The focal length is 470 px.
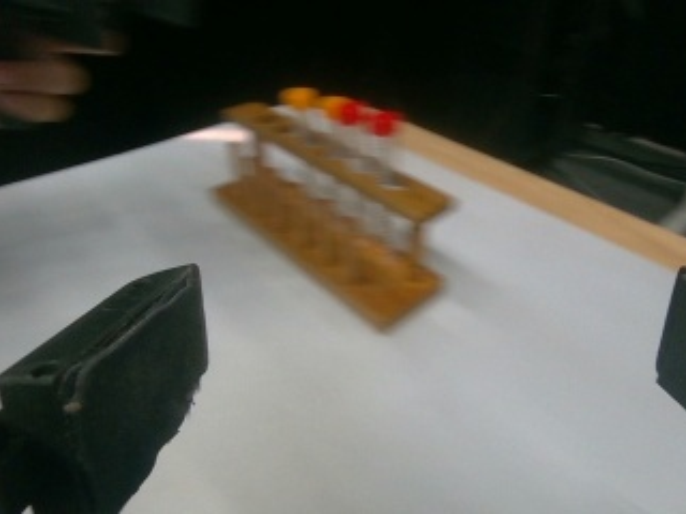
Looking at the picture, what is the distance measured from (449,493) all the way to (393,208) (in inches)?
6.80

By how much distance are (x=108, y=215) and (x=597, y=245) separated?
452 millimetres

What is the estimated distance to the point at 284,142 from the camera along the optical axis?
0.382 metres

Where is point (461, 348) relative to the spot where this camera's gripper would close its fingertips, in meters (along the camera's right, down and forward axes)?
(0.064, 0.056, 0.204)

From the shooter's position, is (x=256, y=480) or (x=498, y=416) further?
(x=498, y=416)

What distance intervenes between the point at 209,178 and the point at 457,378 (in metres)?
0.343

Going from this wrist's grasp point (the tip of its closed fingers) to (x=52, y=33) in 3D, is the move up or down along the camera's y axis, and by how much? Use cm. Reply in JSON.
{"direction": "up", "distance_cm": 11.3}

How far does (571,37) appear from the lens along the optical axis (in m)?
1.448

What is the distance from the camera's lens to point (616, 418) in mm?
267

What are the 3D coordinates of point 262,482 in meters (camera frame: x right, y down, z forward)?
(-0.042, 0.120, 0.250)

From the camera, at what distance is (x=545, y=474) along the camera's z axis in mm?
244

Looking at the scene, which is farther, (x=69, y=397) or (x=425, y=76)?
(x=425, y=76)

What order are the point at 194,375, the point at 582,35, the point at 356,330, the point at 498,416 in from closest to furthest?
the point at 194,375
the point at 498,416
the point at 356,330
the point at 582,35

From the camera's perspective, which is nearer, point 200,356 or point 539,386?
point 200,356

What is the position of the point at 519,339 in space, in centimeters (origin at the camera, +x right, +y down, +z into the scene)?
(12.5, 5.8, 32.0)

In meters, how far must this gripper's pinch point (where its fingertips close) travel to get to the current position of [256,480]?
0.190

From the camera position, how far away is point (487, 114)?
156.9cm

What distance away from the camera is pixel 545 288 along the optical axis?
0.359 m

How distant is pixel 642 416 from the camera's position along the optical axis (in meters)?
0.268

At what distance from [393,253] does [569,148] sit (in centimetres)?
173.5

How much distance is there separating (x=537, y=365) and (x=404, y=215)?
13.4 cm

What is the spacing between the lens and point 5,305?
0.365 m

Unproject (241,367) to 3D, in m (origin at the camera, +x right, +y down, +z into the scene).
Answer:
(-0.066, 0.072, 0.310)

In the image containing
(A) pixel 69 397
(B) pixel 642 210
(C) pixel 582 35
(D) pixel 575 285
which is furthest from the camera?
(B) pixel 642 210

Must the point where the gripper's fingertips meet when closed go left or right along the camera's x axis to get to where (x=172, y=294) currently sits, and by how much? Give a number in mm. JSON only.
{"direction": "left", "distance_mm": 46}

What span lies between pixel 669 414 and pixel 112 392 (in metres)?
0.317

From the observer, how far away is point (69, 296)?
37.0 cm
